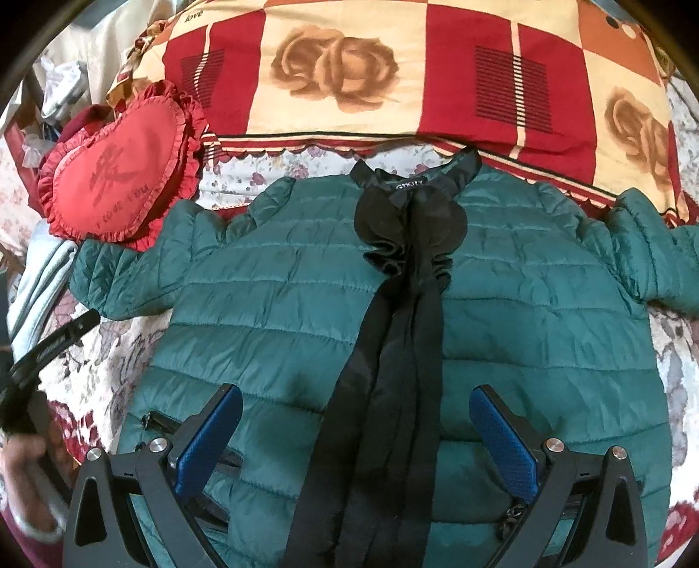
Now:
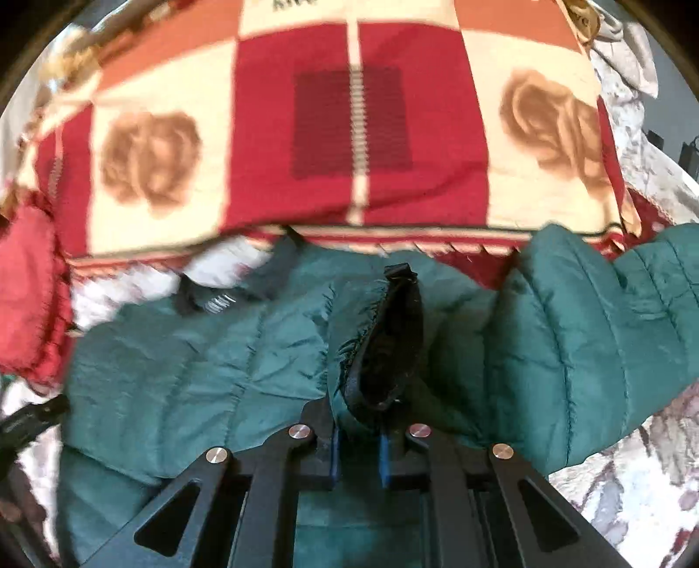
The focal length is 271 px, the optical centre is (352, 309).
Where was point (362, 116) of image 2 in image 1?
[521, 88]
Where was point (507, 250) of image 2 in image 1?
[603, 205]
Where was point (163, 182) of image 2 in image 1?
[355, 87]
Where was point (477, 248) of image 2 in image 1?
[585, 198]
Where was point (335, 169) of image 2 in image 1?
[504, 117]
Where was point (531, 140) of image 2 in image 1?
[623, 139]
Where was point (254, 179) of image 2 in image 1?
[445, 106]
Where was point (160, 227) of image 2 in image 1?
[350, 119]
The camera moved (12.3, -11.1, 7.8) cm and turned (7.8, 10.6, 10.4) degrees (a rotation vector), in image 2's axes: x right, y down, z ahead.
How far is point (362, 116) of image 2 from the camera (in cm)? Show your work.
Match in image 1: (521, 88)
Lens distortion: too large to triangulate
Depth by eye ≈ 22.4 cm
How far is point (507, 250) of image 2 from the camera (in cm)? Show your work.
Match in image 1: (603, 205)
Lens distortion: too large to triangulate
Depth by eye ≈ 24.8 cm
